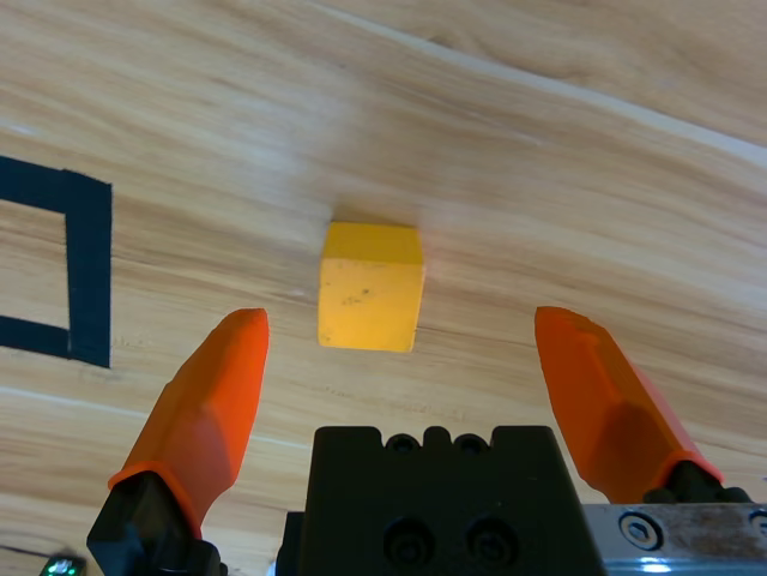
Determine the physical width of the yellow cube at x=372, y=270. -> Approx. 3.9 cm
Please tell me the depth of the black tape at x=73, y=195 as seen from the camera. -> Approx. 19.9 cm
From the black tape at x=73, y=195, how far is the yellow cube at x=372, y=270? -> Approx. 13.4 cm
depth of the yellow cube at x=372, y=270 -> Approx. 17.6 cm
